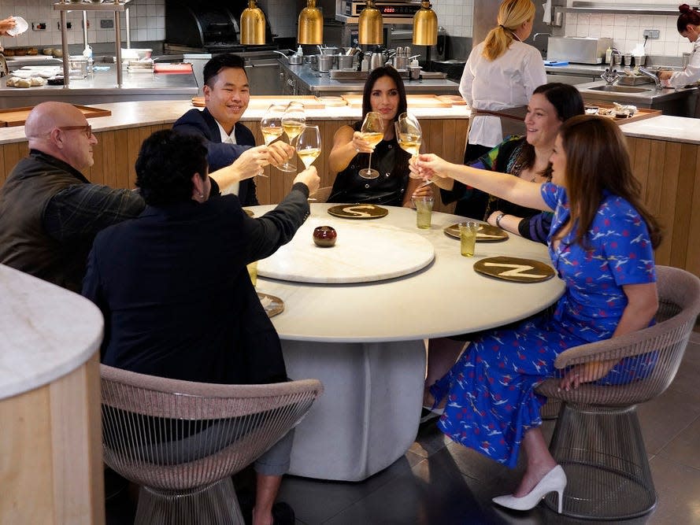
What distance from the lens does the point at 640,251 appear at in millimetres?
2596

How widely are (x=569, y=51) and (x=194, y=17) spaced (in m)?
4.15

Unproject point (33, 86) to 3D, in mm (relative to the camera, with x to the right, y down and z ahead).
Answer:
(-2329, -1292, 6504)

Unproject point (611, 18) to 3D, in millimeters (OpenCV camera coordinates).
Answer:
(2681, -2503, 9062)

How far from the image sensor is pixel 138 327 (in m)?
2.16

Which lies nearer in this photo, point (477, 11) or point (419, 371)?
point (419, 371)

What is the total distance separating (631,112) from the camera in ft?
17.5

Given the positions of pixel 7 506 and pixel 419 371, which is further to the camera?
pixel 419 371

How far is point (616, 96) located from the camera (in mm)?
7227

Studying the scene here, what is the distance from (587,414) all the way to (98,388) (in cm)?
201

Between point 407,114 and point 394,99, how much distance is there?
716 mm

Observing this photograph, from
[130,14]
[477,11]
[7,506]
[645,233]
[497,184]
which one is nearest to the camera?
[7,506]

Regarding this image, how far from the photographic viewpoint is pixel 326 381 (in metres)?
2.86

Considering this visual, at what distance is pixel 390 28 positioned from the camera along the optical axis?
31.2 ft

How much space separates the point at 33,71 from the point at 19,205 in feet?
16.7

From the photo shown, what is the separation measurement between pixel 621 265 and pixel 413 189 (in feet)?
5.69

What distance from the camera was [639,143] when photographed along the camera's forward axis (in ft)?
16.0

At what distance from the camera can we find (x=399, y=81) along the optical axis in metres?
4.06

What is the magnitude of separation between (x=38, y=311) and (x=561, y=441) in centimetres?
202

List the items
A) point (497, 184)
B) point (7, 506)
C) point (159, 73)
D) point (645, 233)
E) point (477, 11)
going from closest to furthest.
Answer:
point (7, 506), point (645, 233), point (497, 184), point (477, 11), point (159, 73)

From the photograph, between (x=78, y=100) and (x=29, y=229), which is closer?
(x=29, y=229)

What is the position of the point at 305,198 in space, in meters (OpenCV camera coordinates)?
(-0.14, -0.20, 2.73)

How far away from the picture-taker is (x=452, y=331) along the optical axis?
243cm
